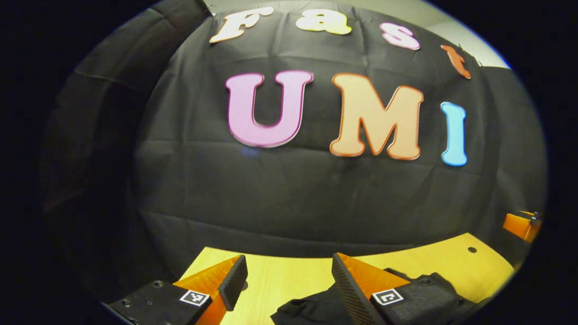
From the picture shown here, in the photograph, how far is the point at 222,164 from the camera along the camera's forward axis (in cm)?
56.6

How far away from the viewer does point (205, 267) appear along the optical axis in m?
0.313

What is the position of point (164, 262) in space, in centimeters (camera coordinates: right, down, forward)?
(-66.9, 57.6, 56.6)

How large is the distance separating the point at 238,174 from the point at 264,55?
527 mm

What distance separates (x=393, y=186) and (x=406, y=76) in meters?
0.459

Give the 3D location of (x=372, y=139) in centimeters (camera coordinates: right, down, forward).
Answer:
(25.8, -8.7, 48.5)

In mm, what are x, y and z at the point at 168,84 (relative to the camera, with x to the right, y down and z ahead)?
(-568, -441, 582)

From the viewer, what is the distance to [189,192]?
22.64 inches

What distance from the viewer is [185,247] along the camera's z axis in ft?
1.885

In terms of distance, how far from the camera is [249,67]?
552 mm

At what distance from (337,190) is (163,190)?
2.238 feet

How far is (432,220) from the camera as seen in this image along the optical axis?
1.586 ft

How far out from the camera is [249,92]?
0.554m

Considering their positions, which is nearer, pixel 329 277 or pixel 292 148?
pixel 329 277

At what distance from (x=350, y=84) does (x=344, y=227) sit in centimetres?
54.9

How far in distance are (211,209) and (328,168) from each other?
45.2 centimetres

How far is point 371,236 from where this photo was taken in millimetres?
535

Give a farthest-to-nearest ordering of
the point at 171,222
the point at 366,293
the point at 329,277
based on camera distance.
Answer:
the point at 171,222 > the point at 329,277 > the point at 366,293

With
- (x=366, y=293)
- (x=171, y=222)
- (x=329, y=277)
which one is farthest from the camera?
(x=171, y=222)

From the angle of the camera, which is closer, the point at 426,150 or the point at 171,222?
the point at 426,150

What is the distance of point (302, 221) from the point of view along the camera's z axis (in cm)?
54.5

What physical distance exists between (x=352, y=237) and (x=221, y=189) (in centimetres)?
51.8
